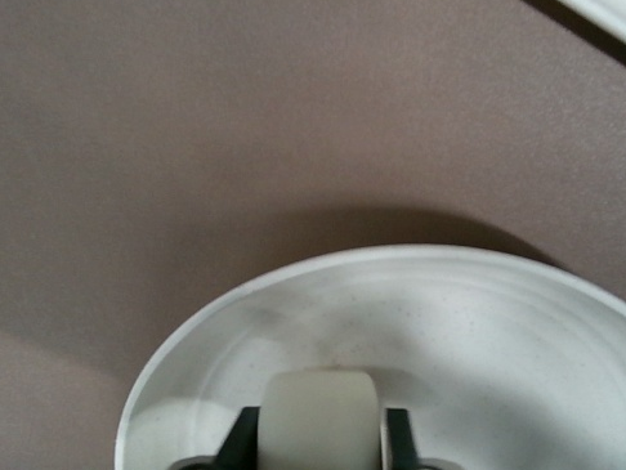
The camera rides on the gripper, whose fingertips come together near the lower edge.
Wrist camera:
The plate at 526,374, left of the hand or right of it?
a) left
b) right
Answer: b) right
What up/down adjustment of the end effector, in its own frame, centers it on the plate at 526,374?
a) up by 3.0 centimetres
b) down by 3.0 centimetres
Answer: a) up by 3.0 centimetres
